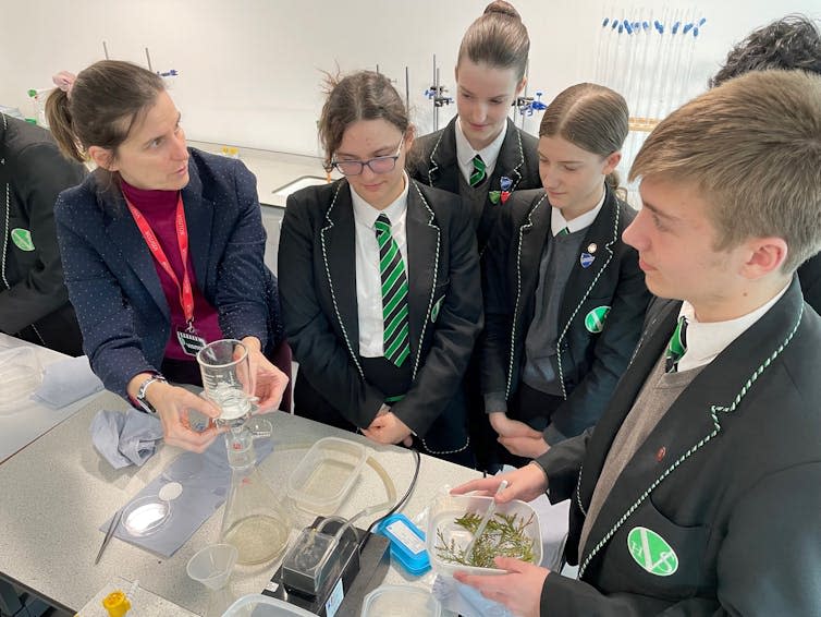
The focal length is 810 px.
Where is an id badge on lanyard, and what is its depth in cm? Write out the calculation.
Pixel: (164, 264)
Edge pixels: (129, 201), (196, 353)
Size in pixels = sqrt((196 - 129)^2 + (353 - 201)^2) = 166 px
Real size: about 34.0 cm
Depth = focal length * real size / size in pixels = 810 * 34.0 / 166 = 165.9 cm
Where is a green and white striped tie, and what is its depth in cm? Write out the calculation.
Pixel: (393, 294)
Edge pixels: (384, 215), (400, 365)
Size in pixels = sqrt((400 - 384)^2 + (365 - 215)^2) = 151 px
Real size: about 31.3 cm
Depth = focal length * real size / size in pixels = 810 * 31.3 / 151 = 167.9 cm
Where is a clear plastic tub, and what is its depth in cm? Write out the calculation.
Pixel: (464, 536)
Edge pixels: (426, 533), (538, 522)
Size in pixels = sqrt((538 - 426)^2 + (533 - 522)^2) = 113 px
Real size: about 18.1 cm
Depth = focal length * real size / size in pixels = 810 * 18.1 / 113 = 129.7 cm
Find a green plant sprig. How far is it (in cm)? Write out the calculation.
Pixel: (489, 541)
Edge pixels: (434, 547), (530, 537)
Size in pixels = sqrt((530 - 434)^2 + (547 - 537)^2) = 97 px
Real size: about 15.1 cm
Depth = focal length * real size / size in pixels = 810 * 15.1 / 97 = 126.1 cm
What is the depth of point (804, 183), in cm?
97.2
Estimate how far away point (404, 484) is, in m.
1.424
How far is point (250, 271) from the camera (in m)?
1.675
